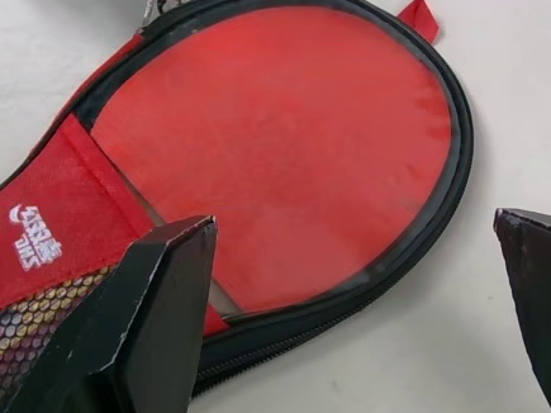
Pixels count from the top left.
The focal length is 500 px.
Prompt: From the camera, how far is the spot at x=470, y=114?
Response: That's 21.1 centimeters.

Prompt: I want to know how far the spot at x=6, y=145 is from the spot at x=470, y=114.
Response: approx 21.8 centimeters

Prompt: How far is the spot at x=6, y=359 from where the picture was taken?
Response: It's 18.8 centimeters away.

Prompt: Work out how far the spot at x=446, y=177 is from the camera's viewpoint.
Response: The depth is 20.1 centimeters.

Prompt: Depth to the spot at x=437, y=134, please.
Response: It's 20.8 centimeters away.

